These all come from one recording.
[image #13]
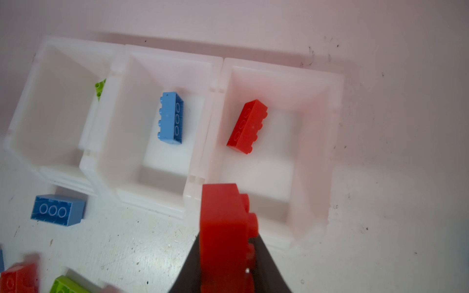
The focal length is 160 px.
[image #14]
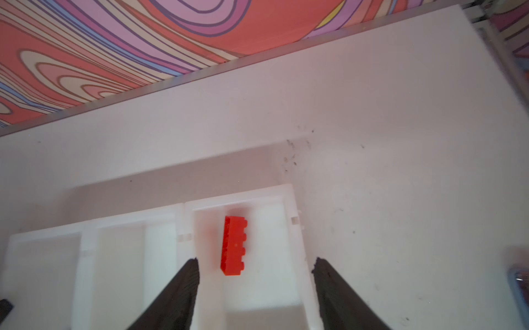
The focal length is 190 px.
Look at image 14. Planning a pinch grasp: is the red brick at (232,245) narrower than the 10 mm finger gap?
No
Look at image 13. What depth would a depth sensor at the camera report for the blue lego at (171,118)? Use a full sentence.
Looking through the camera, the blue lego at (171,118) is about 221 mm away.
